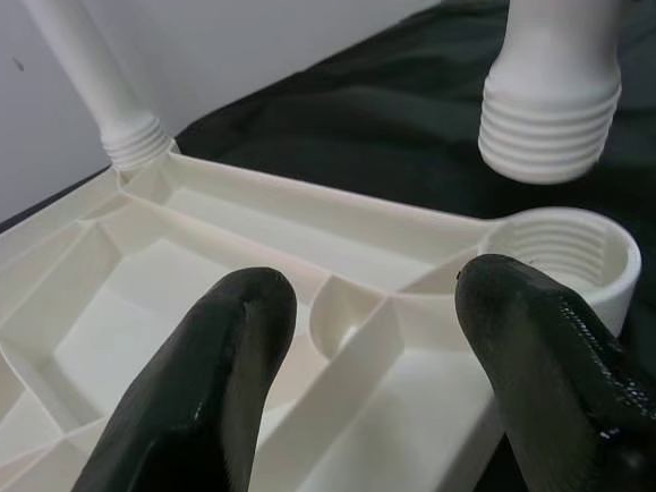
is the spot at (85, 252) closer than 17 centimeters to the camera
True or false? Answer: false
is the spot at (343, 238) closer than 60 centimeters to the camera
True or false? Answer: true
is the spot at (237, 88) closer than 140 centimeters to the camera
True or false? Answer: true
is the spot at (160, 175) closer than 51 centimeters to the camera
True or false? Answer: true
